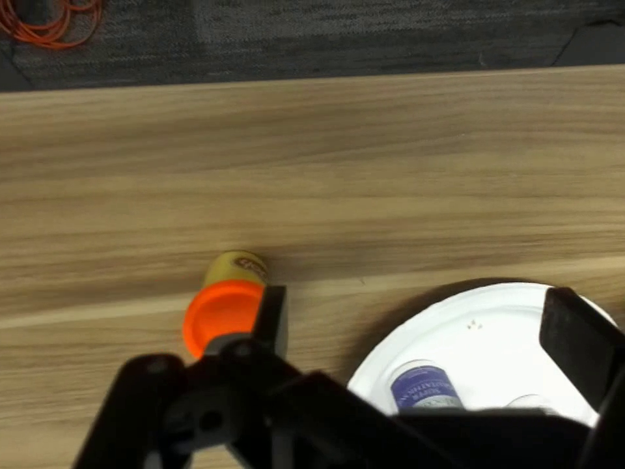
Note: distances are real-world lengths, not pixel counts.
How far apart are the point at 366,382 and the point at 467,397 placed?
0.093 meters

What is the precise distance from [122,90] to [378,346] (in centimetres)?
20.3

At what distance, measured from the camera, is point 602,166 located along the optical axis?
0.284 metres

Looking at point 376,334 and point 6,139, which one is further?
point 376,334

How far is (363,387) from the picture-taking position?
30.6 centimetres

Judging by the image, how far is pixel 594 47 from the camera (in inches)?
47.44

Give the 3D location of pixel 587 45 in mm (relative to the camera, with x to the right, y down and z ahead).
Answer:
(719, -493, 1232)

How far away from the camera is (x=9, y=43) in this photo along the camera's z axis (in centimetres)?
118.3

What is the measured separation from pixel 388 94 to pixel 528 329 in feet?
0.630

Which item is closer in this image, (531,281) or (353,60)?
(531,281)

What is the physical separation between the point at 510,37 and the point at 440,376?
1.246m

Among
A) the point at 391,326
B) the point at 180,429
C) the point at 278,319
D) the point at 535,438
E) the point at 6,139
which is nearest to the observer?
the point at 535,438

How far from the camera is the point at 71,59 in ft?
3.980

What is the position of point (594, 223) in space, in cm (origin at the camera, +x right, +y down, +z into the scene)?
(17.9, -0.7, 29.9)

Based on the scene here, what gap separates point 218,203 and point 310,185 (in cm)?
5.3

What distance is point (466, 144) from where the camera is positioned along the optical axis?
0.888ft

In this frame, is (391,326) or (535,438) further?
(391,326)

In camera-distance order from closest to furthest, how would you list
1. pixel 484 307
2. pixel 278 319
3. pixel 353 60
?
pixel 278 319 → pixel 484 307 → pixel 353 60

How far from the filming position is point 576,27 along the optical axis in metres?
1.291

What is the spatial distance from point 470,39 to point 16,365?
51.30 inches

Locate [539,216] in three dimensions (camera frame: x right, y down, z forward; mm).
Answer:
(141, -11, 294)

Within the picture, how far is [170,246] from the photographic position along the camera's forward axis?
0.906 ft

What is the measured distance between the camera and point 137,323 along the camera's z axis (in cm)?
29.4
